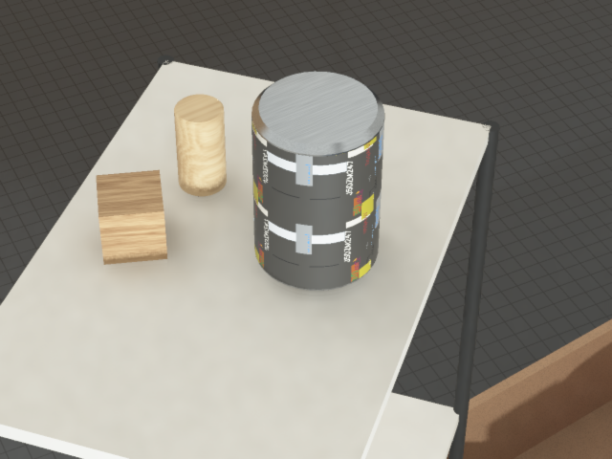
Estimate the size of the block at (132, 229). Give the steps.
Real span ≈ 5.3 cm
Opposite edges: (127, 172), (135, 261)
Span in the image = √((135 − 127)² + (261 − 172)²) = 89 px
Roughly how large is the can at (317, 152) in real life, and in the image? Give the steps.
Real span ≈ 12.6 cm
Opposite edges: (317, 72), (317, 290)
Span in the image = 290 − 72 = 218 px
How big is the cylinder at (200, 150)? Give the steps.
Real span ≈ 6.4 cm
Opposite edges: (198, 94), (202, 195)
Span in the image = √((202 − 198)² + (195 − 94)²) = 101 px
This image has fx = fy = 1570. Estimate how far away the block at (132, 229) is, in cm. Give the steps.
Depth = focal length × real span ÷ span in the image = 1570 × 5.3 ÷ 89 = 93.5 cm
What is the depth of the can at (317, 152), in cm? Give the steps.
Depth = focal length × real span ÷ span in the image = 1570 × 12.6 ÷ 218 = 90.7 cm
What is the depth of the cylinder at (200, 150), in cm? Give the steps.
Depth = focal length × real span ÷ span in the image = 1570 × 6.4 ÷ 101 = 99.5 cm
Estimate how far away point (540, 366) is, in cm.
149.0
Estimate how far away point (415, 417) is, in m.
1.217
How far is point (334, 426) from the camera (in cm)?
84.2
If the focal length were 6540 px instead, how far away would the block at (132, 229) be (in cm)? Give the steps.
Depth = focal length × real span ÷ span in the image = 6540 × 5.3 ÷ 89 = 389.5 cm
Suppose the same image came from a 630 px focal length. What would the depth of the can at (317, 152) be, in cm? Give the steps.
Depth = focal length × real span ÷ span in the image = 630 × 12.6 ÷ 218 = 36.4 cm
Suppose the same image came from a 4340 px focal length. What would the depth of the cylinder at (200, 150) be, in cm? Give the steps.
Depth = focal length × real span ÷ span in the image = 4340 × 6.4 ÷ 101 = 275.0 cm
